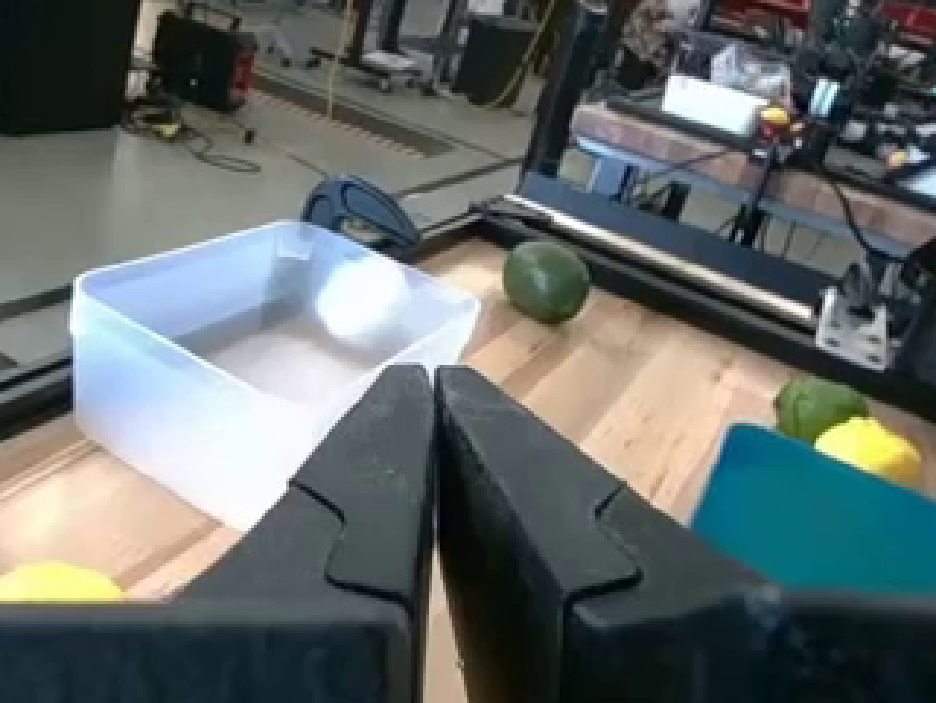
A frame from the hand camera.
**Question:** Say the gripper slides left. Does it end up farther from the teal basket @ (829, 529)? Reply YES or NO.
**Answer:** YES

**Question:** Hey, if I nudge the gripper 10 centimetres forward, are the fingertips going to end up short of the teal basket @ (829, 529)? Reply YES or NO.
**Answer:** YES

